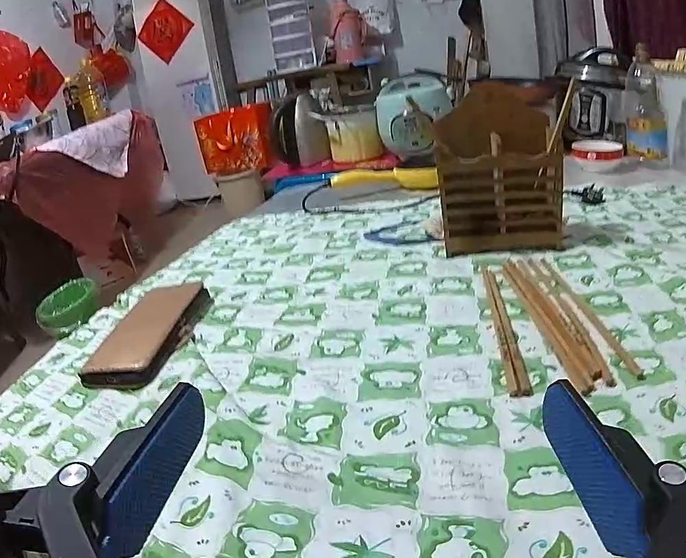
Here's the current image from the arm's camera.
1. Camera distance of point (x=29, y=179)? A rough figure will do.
about 1.17 meters
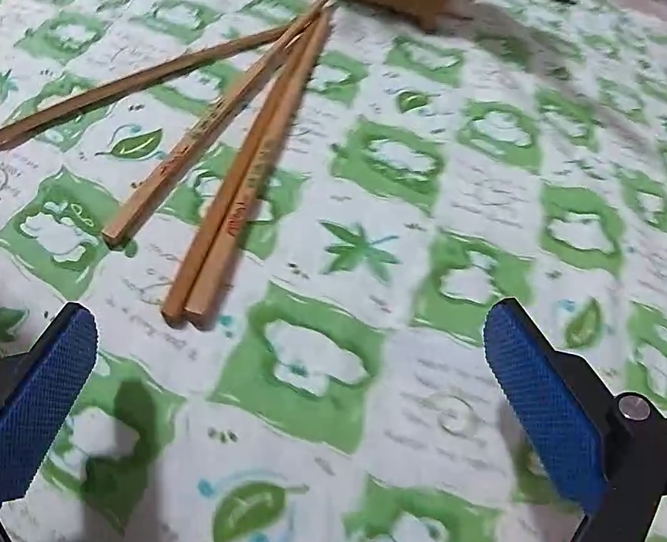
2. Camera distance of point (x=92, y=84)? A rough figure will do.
about 0.19 meters
